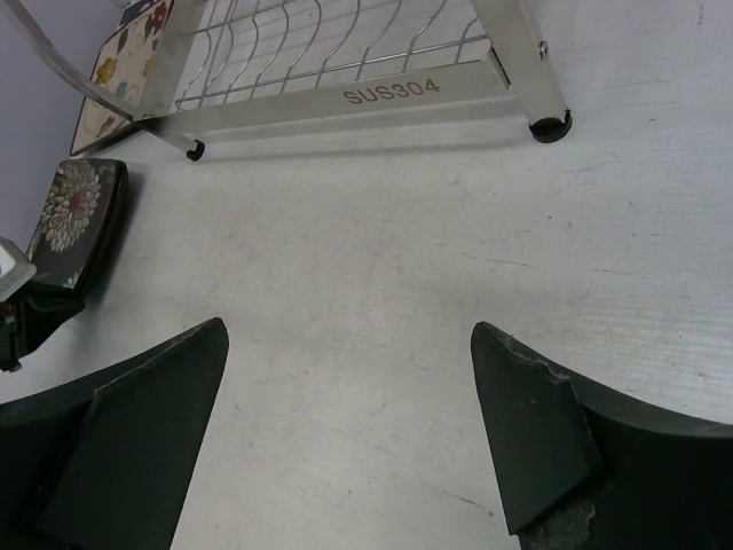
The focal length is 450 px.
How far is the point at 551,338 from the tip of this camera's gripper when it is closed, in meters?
0.14

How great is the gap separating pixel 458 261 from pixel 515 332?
0.06 meters

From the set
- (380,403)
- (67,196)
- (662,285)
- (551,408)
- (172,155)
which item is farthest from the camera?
(67,196)

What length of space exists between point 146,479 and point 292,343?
0.24 meters

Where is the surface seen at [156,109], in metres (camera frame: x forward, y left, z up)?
(0.439, 0.208, 0.170)

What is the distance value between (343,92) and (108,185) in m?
0.40

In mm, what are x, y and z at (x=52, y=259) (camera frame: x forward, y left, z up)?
(585, 415, 29)

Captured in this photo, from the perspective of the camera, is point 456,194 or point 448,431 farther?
point 456,194

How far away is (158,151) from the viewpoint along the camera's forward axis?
1.801 feet

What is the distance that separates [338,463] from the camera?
0.946 feet

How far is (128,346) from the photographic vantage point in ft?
1.54

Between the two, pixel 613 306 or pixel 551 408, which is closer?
pixel 551 408

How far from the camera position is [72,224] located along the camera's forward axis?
23.10 inches

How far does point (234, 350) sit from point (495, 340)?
0.959 feet

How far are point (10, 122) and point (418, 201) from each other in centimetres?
73.4

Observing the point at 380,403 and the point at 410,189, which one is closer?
the point at 380,403

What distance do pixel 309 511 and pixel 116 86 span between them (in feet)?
2.20

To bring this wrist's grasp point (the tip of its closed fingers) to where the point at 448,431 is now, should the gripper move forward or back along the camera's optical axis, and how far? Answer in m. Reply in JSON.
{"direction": "forward", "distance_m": 0.104}

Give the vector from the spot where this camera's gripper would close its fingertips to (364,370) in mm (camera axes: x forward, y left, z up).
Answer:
(146, -5, -42)

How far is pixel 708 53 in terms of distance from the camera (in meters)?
0.23

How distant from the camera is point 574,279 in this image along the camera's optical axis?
0.777ft

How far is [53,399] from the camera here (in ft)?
0.27

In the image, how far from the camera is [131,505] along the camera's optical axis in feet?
0.30

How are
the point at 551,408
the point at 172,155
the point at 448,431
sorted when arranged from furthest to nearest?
the point at 172,155 > the point at 448,431 > the point at 551,408

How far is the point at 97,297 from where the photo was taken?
53.9 cm

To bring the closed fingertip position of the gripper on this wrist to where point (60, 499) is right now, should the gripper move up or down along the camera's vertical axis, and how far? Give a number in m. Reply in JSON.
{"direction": "down", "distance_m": 0.018}

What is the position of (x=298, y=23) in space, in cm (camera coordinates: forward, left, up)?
(44.7, 6.9, 25.9)
